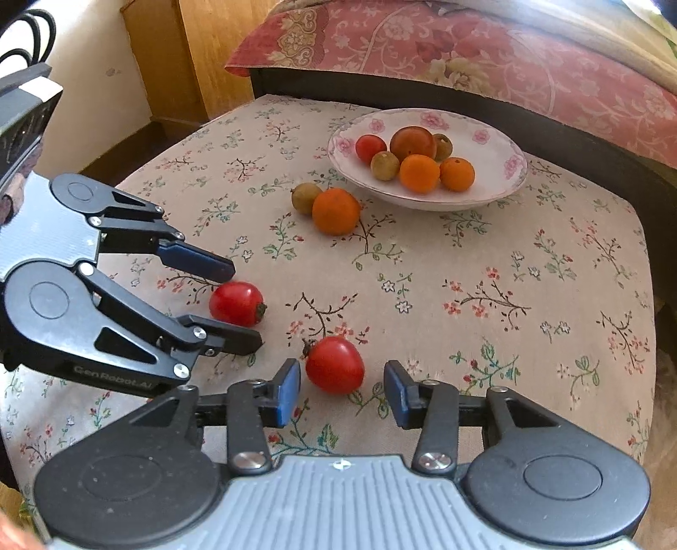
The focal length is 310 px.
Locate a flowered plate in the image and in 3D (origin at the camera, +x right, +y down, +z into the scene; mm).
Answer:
(490,169), at (141, -117, 256)

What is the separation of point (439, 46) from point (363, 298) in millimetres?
323

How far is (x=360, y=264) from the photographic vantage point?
218 millimetres

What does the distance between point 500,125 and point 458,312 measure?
258 mm

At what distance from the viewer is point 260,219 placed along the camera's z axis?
0.844 ft

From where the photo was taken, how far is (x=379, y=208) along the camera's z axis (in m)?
0.251

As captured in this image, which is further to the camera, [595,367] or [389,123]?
[389,123]

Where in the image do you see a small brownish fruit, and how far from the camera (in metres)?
(306,198), 0.239 metres

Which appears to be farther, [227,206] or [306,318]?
[227,206]

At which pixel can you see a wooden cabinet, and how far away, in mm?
(199, 55), 598 mm

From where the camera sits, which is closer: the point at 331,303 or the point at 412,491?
the point at 412,491

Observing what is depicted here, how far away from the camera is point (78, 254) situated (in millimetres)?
103

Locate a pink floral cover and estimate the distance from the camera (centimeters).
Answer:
(465, 46), 26.0 centimeters

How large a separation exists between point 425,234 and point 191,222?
0.206m

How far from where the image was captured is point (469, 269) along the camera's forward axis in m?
0.206

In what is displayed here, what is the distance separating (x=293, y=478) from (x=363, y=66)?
450mm

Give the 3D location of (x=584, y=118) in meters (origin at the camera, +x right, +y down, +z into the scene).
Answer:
(0.260, -0.186, 0.220)

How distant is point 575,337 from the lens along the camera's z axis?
0.163 metres

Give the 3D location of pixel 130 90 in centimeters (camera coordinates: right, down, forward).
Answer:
(-78.2, -75.6, 79.5)

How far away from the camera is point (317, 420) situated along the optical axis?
157 mm

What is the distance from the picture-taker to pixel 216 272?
19.6cm
